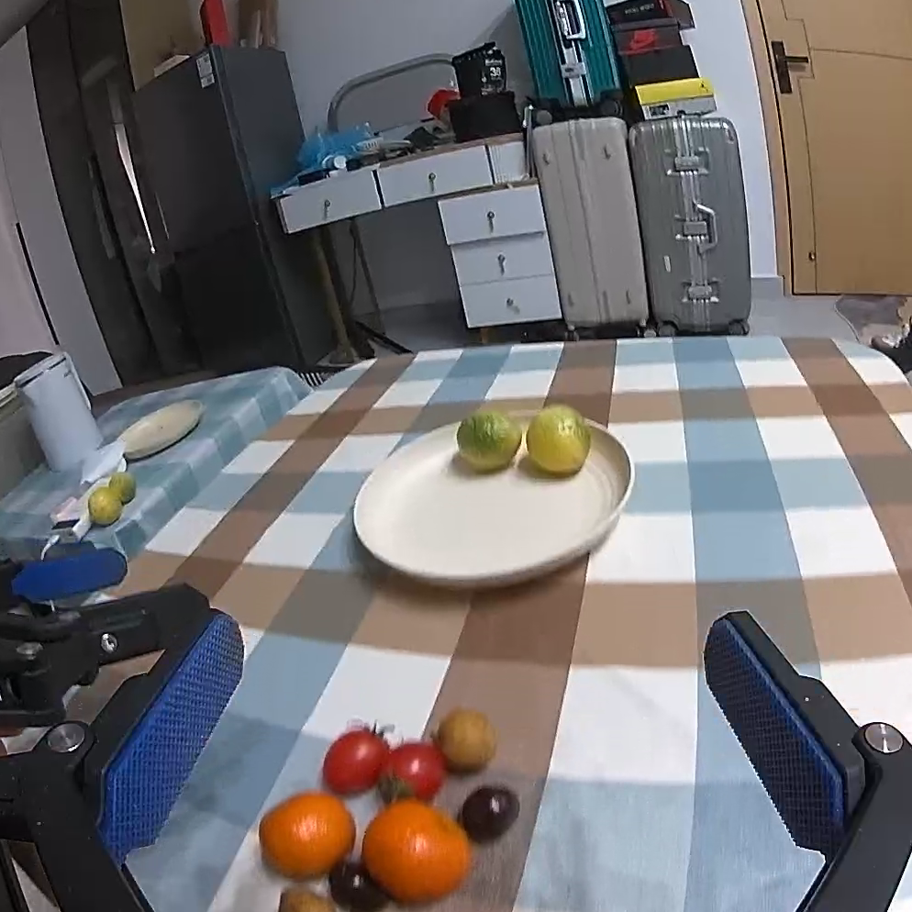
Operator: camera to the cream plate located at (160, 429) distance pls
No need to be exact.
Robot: 37 inches
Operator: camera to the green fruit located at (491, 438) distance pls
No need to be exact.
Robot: 16 inches
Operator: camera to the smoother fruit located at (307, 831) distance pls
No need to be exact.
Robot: 7 inches
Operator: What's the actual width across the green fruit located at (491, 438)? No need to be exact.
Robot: 2 inches
